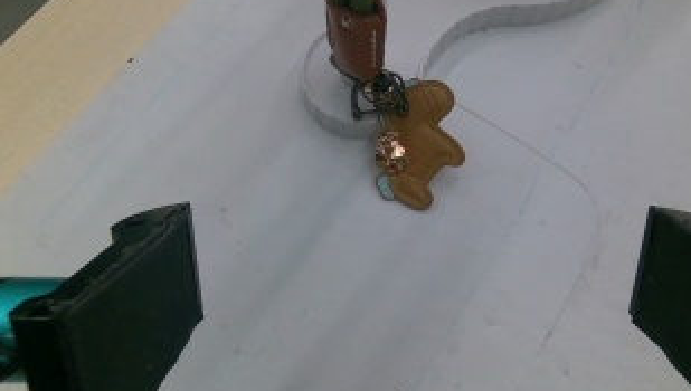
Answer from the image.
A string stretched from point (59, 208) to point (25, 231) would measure 1.7 centimeters.
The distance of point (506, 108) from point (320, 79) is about 9.2 centimeters.
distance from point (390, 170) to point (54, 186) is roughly 15.8 centimeters
